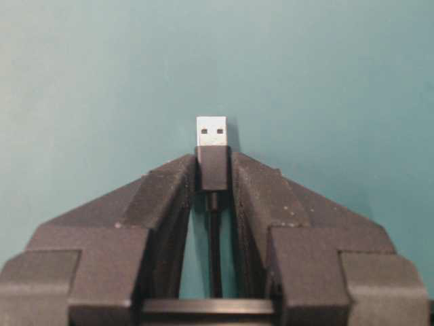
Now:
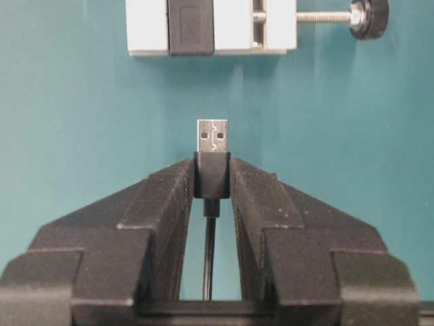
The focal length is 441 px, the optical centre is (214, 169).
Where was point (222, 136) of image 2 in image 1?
moved
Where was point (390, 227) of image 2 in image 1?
out of view
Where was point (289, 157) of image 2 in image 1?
out of view
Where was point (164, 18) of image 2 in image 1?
out of view
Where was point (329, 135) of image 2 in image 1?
out of view
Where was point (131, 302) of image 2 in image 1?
on the gripper
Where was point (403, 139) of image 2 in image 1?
out of view
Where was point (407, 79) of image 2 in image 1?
out of view
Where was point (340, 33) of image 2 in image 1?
out of view
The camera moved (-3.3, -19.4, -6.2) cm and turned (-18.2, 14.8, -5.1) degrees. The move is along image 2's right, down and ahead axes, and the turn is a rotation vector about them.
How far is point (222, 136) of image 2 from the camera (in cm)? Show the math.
Same point in image 1: it moved, so can't triangulate
Estimated depth ≈ 16.5 cm
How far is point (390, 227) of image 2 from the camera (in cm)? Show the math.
Same point in image 1: out of view, so can't triangulate
Estimated depth ≈ 20.9 cm
